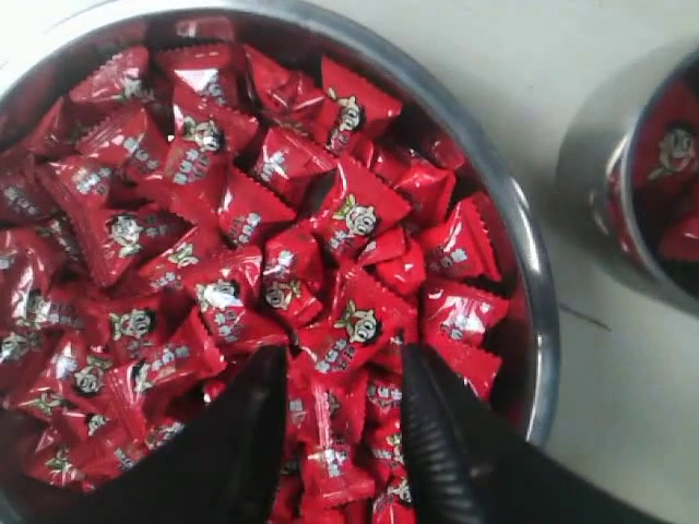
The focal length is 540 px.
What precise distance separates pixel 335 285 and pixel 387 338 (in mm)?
25

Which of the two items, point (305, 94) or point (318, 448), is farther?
point (318, 448)

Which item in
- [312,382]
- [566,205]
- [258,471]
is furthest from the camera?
[312,382]

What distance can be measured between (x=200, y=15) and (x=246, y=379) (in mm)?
127

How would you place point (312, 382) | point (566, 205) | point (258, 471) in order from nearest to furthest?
point (258, 471) < point (566, 205) < point (312, 382)

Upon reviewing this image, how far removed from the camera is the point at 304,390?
19.5cm

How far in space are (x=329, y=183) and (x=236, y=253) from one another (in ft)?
0.137

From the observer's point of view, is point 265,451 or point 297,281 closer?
point 265,451

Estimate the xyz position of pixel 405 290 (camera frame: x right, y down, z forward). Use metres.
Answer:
(0.019, 0.017, 0.181)

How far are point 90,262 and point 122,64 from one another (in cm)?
7.2

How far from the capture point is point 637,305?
18.9cm

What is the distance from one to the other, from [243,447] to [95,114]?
15.8 cm

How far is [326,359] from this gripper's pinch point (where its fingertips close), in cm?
6.2

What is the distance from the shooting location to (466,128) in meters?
0.157

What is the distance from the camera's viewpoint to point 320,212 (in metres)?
0.190

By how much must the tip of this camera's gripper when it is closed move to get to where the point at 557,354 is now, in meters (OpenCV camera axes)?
(0.063, 0.002, 0.041)

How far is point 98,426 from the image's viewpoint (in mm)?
218

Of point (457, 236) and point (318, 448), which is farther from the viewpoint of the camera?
point (318, 448)

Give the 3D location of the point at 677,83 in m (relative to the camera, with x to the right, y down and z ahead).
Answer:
(0.069, -0.033, 0.113)

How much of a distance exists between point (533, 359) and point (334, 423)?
3.02 inches

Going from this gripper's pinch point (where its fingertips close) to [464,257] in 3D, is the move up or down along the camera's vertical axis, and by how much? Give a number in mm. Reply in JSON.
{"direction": "up", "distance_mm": 26}

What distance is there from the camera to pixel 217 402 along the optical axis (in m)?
0.089

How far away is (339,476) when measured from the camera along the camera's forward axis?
199mm

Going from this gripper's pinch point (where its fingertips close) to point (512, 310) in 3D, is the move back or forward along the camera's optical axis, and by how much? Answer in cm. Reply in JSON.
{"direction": "forward", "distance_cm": 5.2}

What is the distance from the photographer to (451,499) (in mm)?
75

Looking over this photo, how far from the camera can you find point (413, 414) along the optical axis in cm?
10.2

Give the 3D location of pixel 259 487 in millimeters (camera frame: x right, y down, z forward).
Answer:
(-14, 40, 87)
